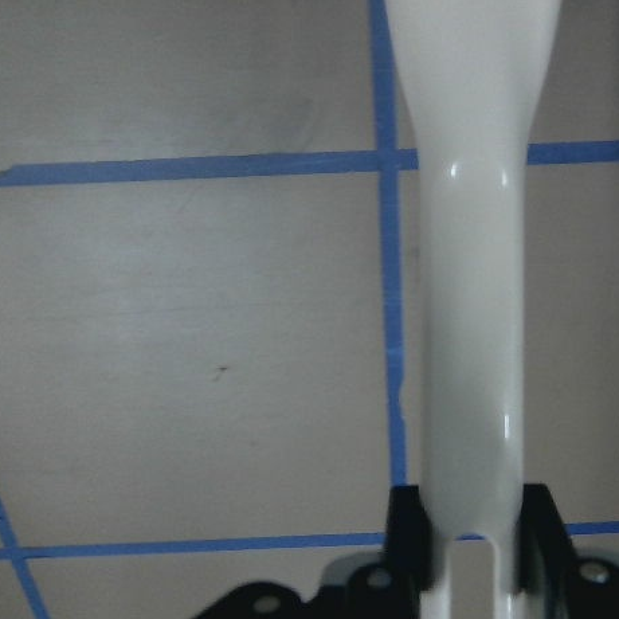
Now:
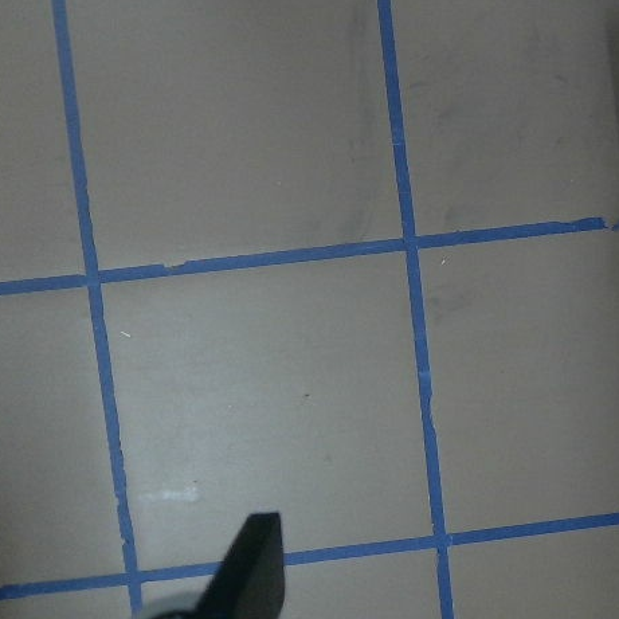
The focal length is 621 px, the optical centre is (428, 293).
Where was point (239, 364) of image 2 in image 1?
[124, 319]
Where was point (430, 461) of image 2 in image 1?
[398, 450]
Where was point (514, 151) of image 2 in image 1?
[584, 7]
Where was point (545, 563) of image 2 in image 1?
hidden
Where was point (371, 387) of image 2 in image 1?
[319, 360]
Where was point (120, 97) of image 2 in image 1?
out of view
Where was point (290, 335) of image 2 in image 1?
[197, 284]
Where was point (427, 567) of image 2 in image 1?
hidden
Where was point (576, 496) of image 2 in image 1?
[585, 498]
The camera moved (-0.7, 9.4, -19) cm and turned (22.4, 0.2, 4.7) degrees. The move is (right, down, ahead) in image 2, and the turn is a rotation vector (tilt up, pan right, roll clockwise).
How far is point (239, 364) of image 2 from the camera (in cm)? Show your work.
Match in image 1: (124, 319)
Lens distortion: small
With the camera's turn undone = (124, 319) rotated by (-22.4, -0.2, -4.7) degrees = (102, 609)
Disparity in y = 609 - 364 = 245 px
Pixels from centre = 609 - 293 = 316 px
Depth = (focal length * move down - pixels from centre * move ahead) / disparity = (621 * 9.4 - 316 * (-19)) / 245 = (5837.4 - (-6004)) / 245 = 11841.4 / 245 = 48.3 cm
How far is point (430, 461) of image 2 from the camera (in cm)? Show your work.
Match in image 1: (398, 450)
Lens distortion: small
With the camera's turn undone = (398, 450) rotated by (-22.4, -0.2, -4.7) degrees = (416, 756)
Disparity in y = 756 - 461 = 295 px
Pixels from centre = 756 - 293 = 463 px
Depth = (focal length * move down - pixels from centre * move ahead) / disparity = (621 * 9.4 - 463 * (-19)) / 295 = (5837.4 - (-8797)) / 295 = 14634.4 / 295 = 49.6 cm
